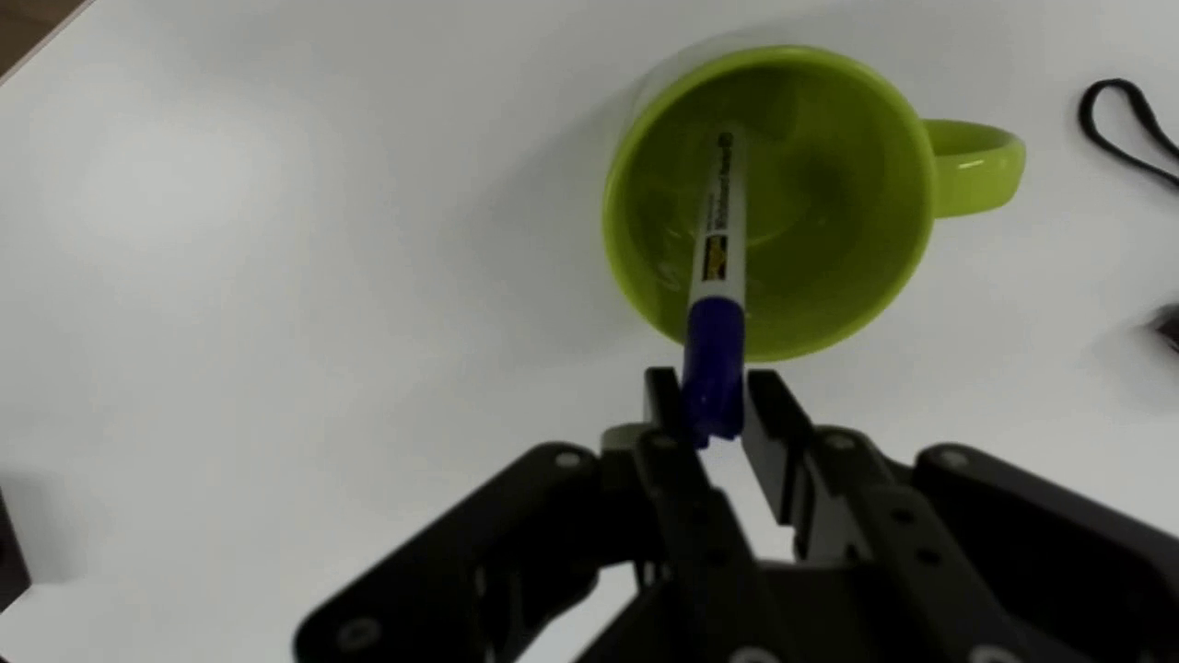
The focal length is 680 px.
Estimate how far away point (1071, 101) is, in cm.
24.7
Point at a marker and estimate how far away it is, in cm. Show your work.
Location: (714, 339)
Edges: (691, 286), (745, 287)
Size in the image = sqrt((745 - 691)^2 + (287 - 286)^2) = 54 px
Real size ≈ 1.4 cm
Depth = focal length * real size / size in the image = 680 * 1.4 / 54 = 17.6 cm
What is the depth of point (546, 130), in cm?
26.6
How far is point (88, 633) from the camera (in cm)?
41.8
